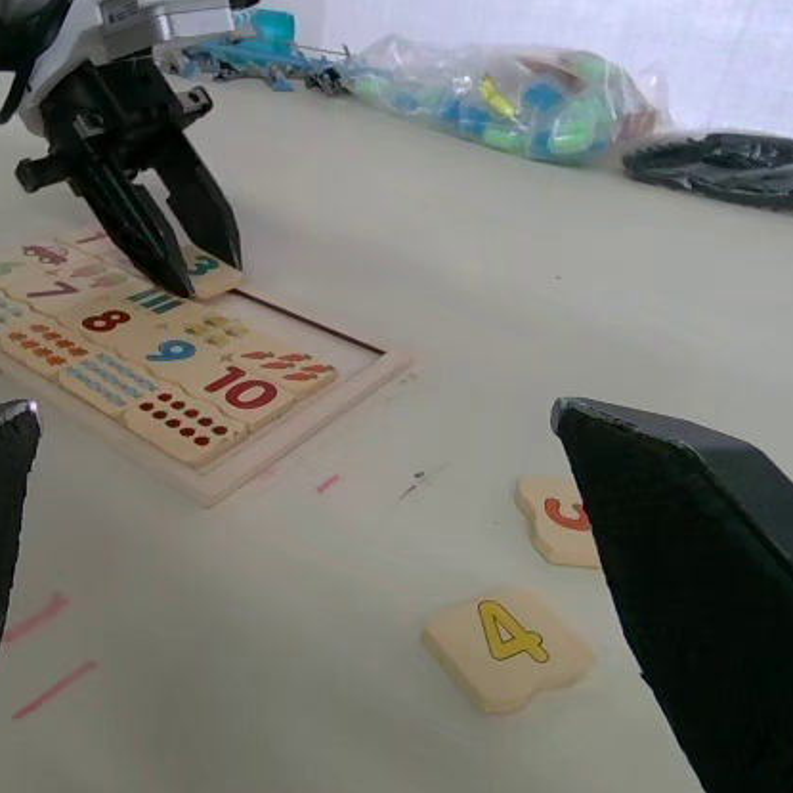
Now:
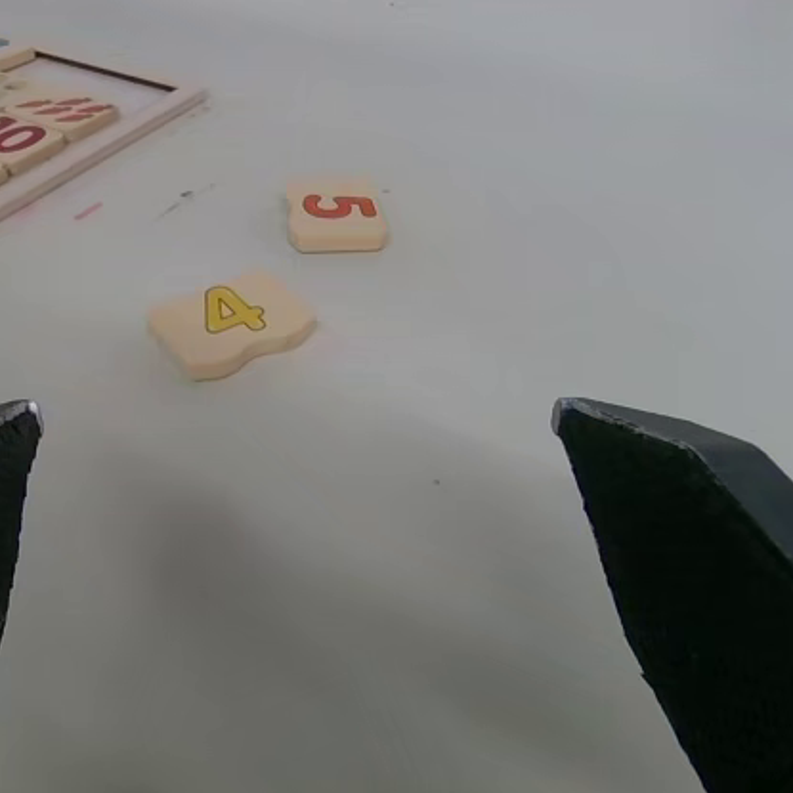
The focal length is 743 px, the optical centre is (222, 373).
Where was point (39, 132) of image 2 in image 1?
[270, 390]
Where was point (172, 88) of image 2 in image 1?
[382, 352]
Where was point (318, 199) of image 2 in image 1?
[557, 505]
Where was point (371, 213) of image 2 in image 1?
hidden
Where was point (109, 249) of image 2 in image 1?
[362, 534]
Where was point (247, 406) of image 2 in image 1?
[545, 752]
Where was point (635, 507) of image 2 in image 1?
on the gripper
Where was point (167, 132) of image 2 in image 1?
[386, 401]
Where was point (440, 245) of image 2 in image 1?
hidden
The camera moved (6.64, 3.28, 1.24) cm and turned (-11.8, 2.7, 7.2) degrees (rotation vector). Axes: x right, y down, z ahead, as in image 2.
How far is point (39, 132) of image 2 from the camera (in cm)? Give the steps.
Same point in image 1: (270, 390)
Lens distortion: small
With the camera's turn undone = (270, 390) rotated by (11.8, -2.7, -7.2) degrees = (227, 232)
Disparity in x = 227 − 39 = 188 px
Pixels from centre = 227 − 222 = 5 px
Depth = (focal length × move right − pixels from centre × move ahead) ÷ disparity = (743 × 6.64 − 5 × 1.24) ÷ 188 = (4933.52 − 6.2) ÷ 188 = 4927.32 ÷ 188 = 26.2 cm
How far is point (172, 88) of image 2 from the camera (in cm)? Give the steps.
Same point in image 1: (382, 352)
Lens distortion: small
With the camera's turn undone = (382, 352) rotated by (11.8, -2.7, -7.2) degrees = (336, 179)
Disparity in x = 336 − 172 = 164 px
Pixels from centre = 336 − 222 = 114 px
Depth = (focal length × move right − pixels from centre × move ahead) ÷ disparity = (743 × 6.64 − 114 × 1.24) ÷ 164 = (4933.52 − 141.36) ÷ 164 = 4792.16 ÷ 164 = 29.2 cm
